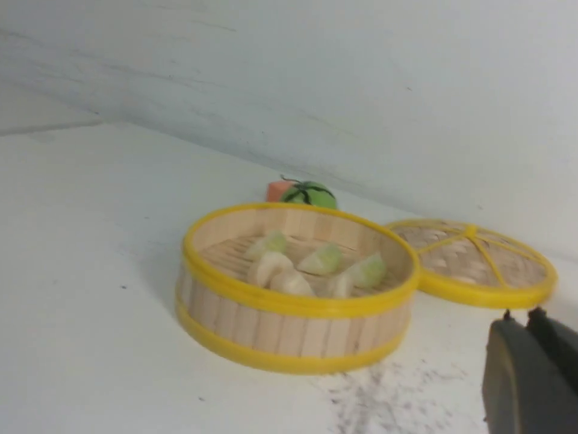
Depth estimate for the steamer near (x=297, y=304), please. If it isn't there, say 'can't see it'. Approximately 0.384 metres.
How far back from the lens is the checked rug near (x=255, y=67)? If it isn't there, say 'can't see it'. can't see it
